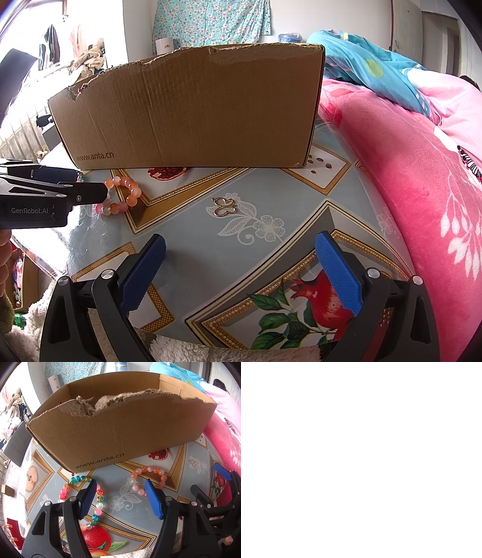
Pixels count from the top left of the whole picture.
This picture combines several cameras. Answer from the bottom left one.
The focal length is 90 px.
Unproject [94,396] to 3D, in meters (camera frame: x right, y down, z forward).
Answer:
(-0.079, -0.184, 0.224)

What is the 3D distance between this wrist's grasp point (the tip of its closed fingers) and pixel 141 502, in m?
0.04

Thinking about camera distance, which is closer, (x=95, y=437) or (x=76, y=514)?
(x=76, y=514)

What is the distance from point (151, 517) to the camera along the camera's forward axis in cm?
10.5

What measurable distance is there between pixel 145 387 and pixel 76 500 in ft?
1.11

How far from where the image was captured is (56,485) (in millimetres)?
134

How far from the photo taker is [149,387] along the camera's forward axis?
0.767ft

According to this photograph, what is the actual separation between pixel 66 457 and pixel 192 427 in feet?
0.69

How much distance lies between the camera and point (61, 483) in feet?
0.45

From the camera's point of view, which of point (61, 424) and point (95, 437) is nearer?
point (61, 424)

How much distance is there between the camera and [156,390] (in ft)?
0.20

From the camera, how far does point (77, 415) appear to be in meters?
0.06

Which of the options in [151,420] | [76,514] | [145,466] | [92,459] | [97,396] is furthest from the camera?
[97,396]

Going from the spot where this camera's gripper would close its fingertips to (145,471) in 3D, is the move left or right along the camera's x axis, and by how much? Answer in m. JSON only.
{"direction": "right", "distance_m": 0.040}

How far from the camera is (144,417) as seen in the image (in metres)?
0.09

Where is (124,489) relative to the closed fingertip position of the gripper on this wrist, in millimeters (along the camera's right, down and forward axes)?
(4, 11, 1)

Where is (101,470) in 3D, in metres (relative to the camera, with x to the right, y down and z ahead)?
(-0.032, 0.021, 0.148)

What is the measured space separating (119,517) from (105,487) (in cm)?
5.0

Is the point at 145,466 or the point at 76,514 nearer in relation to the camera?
the point at 76,514

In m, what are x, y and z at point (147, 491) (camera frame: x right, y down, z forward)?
(0.033, 0.043, 0.109)

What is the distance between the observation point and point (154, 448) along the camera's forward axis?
15.0 cm

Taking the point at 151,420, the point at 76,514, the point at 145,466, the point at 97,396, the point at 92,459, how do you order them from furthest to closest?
the point at 97,396
the point at 145,466
the point at 92,459
the point at 151,420
the point at 76,514

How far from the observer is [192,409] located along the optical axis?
0.09 m

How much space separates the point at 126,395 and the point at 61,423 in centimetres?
5.9

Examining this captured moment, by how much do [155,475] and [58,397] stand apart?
0.24 meters

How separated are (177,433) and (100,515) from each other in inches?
6.87

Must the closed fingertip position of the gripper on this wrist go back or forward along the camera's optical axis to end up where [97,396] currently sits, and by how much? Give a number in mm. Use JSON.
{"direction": "forward", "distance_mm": 96}
